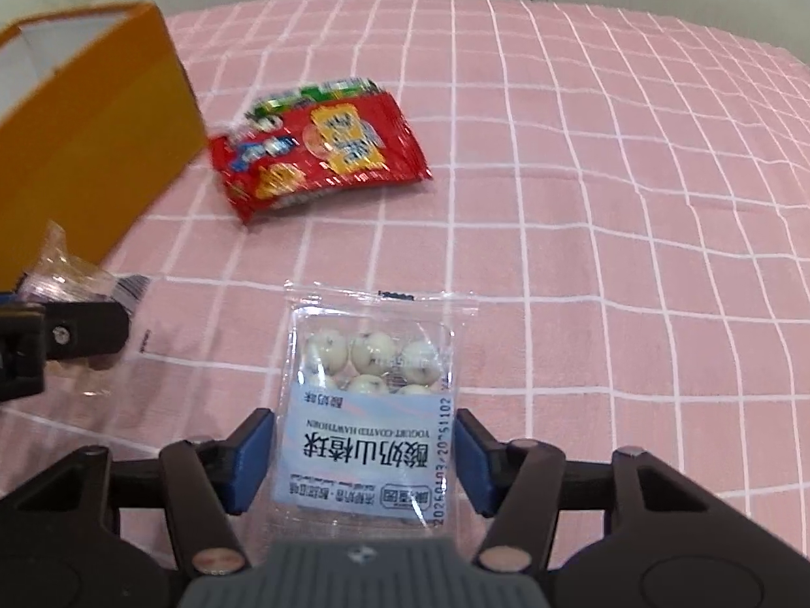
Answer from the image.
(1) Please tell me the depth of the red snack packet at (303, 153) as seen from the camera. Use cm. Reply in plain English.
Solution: Somewhere near 26.4 centimetres.
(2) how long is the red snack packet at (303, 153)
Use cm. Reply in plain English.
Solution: Maybe 11.3 centimetres.
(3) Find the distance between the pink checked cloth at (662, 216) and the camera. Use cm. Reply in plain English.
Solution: Looks like 24.5 centimetres.
